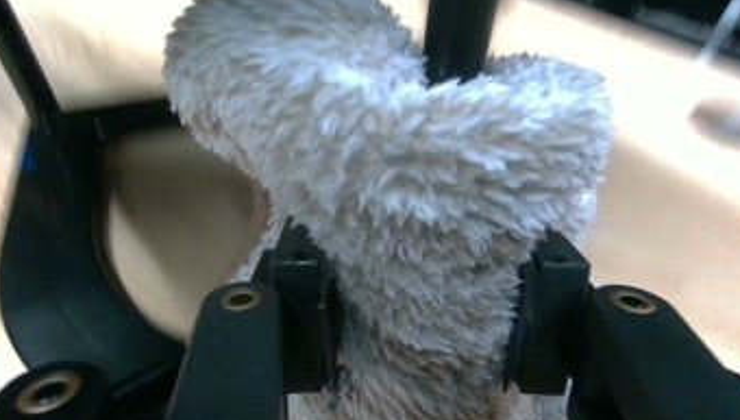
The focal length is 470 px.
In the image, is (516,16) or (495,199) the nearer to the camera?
(495,199)

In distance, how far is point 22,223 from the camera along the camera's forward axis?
8.90 inches

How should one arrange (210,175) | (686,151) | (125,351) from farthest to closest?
(686,151)
(210,175)
(125,351)

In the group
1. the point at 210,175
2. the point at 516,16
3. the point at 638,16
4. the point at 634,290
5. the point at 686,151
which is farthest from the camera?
the point at 638,16

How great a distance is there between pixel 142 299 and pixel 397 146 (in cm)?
17.0

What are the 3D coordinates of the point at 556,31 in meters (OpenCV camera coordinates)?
(0.160, -0.154, 0.407)

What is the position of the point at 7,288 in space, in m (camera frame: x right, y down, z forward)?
(-0.158, 0.034, 0.201)

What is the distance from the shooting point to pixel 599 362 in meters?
0.067

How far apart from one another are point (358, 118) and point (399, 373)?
0.045 meters

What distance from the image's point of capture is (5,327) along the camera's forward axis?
0.189 meters

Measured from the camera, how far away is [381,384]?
8.5 cm

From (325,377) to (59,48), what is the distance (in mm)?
375

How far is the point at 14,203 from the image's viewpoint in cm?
23.4

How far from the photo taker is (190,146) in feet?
0.896

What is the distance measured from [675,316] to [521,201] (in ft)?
0.089

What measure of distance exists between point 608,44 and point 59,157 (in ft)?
1.341

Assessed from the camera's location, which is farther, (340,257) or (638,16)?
(638,16)

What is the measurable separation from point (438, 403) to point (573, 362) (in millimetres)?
24

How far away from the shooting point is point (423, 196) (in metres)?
0.077

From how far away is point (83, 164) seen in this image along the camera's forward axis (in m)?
0.252

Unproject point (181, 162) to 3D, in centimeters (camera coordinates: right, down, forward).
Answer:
(-10.6, -2.7, 26.4)

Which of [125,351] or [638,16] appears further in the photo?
[638,16]

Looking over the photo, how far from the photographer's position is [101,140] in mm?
269
